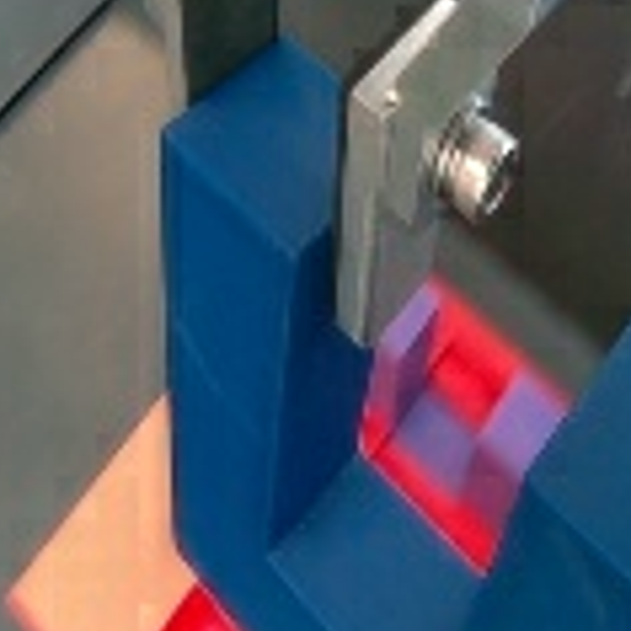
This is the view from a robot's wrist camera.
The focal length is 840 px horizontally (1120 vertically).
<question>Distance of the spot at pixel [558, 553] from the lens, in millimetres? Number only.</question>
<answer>108</answer>
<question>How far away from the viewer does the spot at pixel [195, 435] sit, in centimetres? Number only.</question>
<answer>16</answer>
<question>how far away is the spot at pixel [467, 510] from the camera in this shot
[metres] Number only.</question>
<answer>0.40</answer>
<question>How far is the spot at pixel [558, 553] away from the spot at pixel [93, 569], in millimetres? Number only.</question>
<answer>312</answer>
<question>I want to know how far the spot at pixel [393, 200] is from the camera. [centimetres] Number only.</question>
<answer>11</answer>
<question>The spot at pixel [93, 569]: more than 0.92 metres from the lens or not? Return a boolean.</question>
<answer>false</answer>
